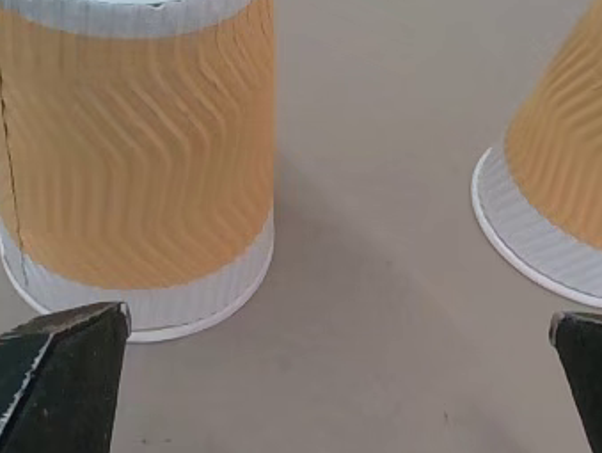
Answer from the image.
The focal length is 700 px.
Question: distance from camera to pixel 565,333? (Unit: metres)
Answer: 0.10 m

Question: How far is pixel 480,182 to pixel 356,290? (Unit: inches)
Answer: 2 in

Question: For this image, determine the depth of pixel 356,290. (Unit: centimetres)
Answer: 19 cm

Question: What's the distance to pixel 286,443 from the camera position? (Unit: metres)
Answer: 0.16 m

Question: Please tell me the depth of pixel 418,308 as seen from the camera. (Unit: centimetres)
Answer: 19 cm

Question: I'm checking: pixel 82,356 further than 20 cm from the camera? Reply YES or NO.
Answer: NO

